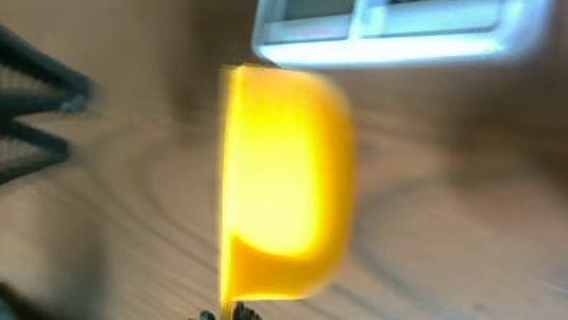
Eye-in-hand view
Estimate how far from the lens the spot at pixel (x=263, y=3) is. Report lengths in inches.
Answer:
12.2in
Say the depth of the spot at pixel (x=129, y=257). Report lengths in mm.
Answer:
354mm
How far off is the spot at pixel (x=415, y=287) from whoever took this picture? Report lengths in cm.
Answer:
21.9cm
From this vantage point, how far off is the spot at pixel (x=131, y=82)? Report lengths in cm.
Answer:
42.6cm
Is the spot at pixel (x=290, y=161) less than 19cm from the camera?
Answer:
yes
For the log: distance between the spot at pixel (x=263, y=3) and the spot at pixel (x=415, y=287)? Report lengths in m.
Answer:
0.197m
